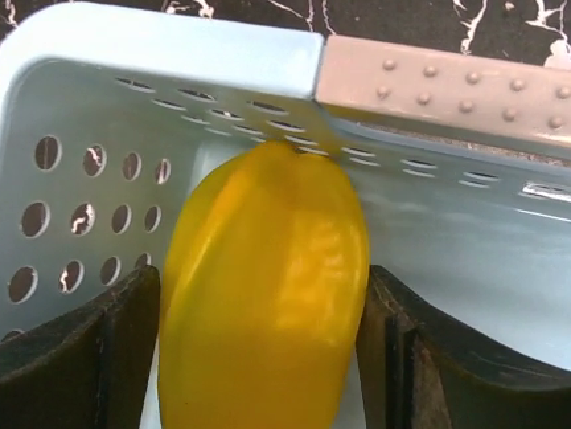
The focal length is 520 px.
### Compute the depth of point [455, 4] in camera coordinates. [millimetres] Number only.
157

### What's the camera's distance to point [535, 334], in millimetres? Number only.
148

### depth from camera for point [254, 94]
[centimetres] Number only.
9.0

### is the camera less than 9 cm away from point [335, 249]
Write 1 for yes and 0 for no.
0

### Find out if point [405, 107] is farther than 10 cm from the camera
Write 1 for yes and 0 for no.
0

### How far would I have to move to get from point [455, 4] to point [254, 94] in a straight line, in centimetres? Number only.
9.8

